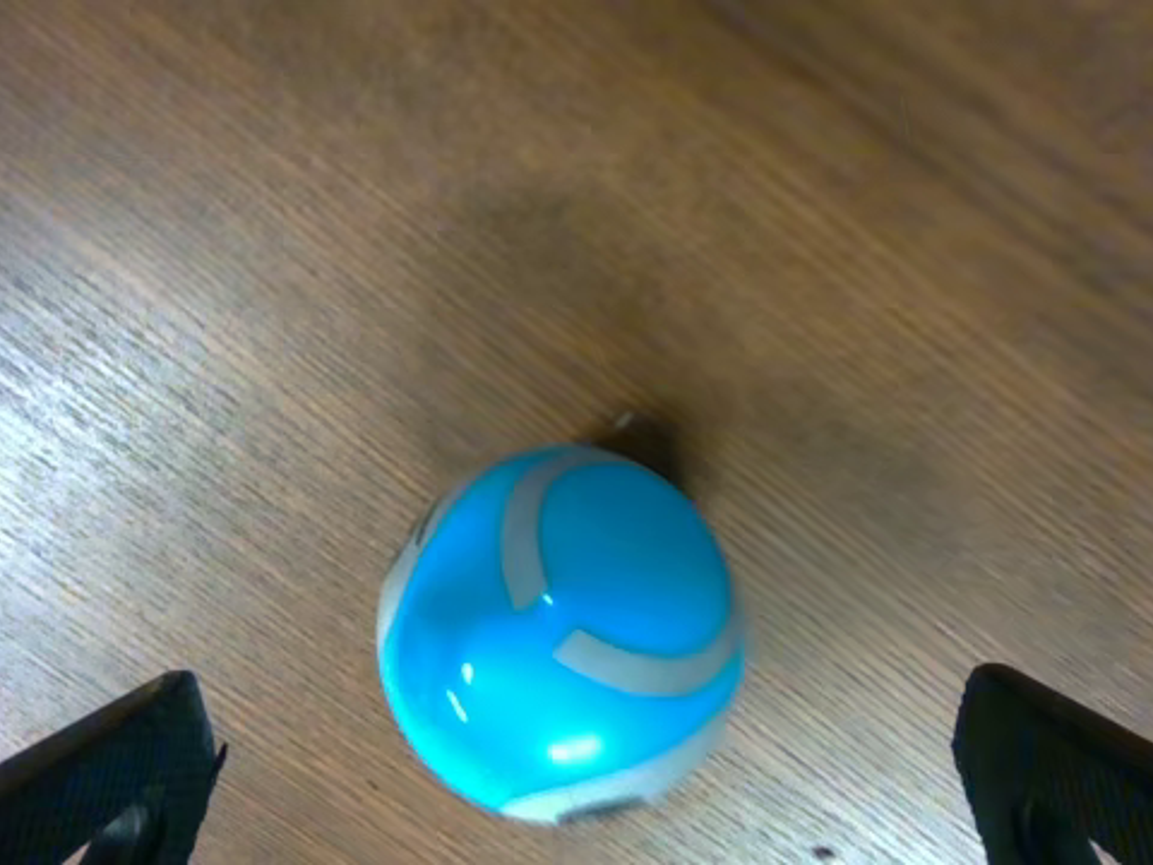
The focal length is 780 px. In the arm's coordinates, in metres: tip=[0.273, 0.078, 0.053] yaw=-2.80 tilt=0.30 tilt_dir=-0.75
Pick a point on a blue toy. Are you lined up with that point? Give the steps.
Blue toy: at (560, 664)
Spot straight below the gripper: (595, 681)
Offset right in the image ≈ -0.005 m
Offset up in the image ≈ 0.002 m
Image right, in the arm's axes = (cos(yaw), sin(yaw)) = (cos(-2.80), sin(-2.80)) = (-0.942, -0.335)
Image up, in the arm's axes = (-sin(yaw), cos(yaw)) = (0.335, -0.942)
Move = offset right × image right + offset up × image up = -0.005 × (-0.942, -0.335) + 0.002 × (0.335, -0.942) = (0.005, 0.000) m
Goal = tip + move = (0.273, 0.078) + (0.005, 0.000) = (0.278, 0.078) m
Length of the move = √(0.005² + 0.000²) = 0.005 m
Lined up (within 0.02 m)? 0.005 < 0.02, so yes
